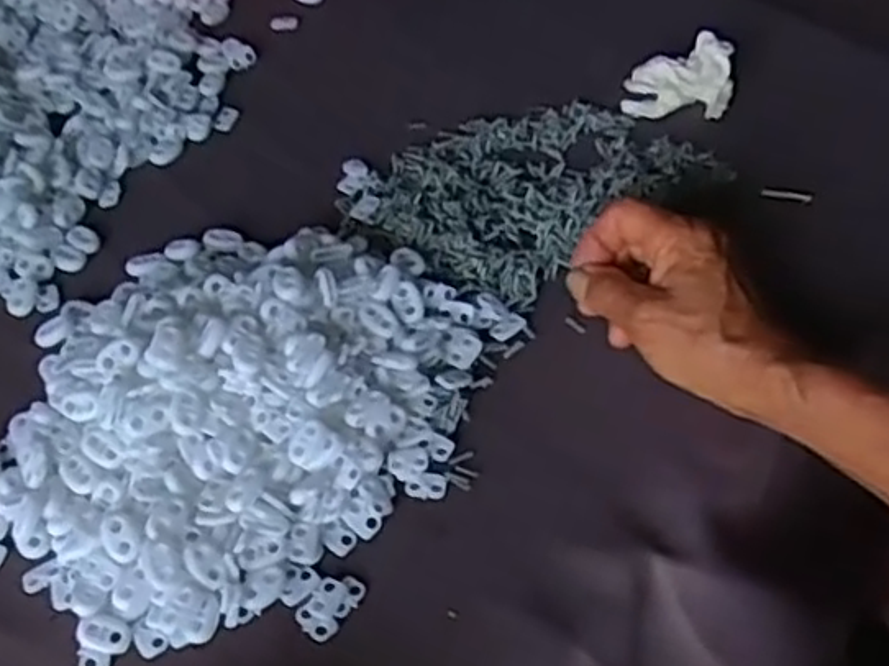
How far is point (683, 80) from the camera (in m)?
0.587
